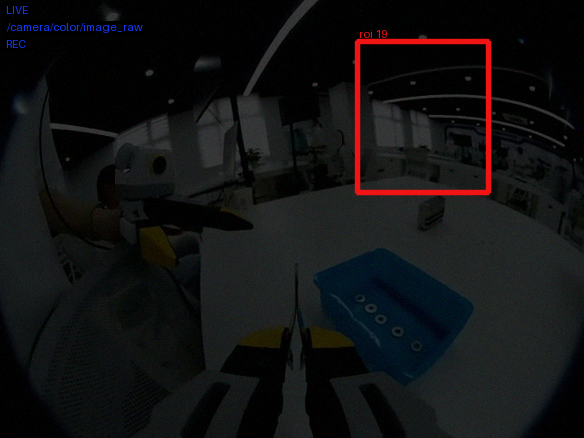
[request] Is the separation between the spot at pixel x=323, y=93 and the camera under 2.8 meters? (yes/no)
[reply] No.
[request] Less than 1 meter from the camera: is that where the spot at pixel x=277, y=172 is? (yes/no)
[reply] No.
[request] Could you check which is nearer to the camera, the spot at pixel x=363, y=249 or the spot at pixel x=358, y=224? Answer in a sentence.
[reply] The nearer one is the spot at pixel x=363, y=249.
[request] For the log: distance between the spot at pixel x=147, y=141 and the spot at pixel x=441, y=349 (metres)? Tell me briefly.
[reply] roughly 4.94 meters
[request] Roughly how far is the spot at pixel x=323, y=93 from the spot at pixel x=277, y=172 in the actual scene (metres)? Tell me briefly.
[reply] Estimated: 3.52 meters.
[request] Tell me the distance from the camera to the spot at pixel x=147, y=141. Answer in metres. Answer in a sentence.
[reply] The camera is 2.99 meters from the spot at pixel x=147, y=141.
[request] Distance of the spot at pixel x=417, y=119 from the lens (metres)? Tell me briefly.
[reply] Depth: 4.63 meters.
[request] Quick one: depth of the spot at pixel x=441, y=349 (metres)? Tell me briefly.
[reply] About 0.10 meters from the camera.
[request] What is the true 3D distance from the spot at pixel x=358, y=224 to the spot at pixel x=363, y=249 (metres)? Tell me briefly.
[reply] Estimated: 0.12 meters.
